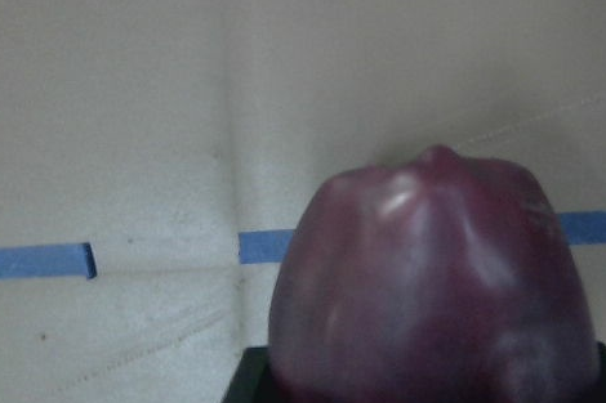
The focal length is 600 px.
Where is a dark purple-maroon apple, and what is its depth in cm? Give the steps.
Position in the image: (431, 328)
Endpoints: (272, 303), (586, 303)
Apparent size = 586 - 272 = 314 px
True size: about 8.8 cm
Distance = focal length * true size / apparent size = 600 * 8.8 / 314 = 16.8 cm
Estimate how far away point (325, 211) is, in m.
0.173
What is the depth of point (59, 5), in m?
0.183
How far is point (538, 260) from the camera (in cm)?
16.0
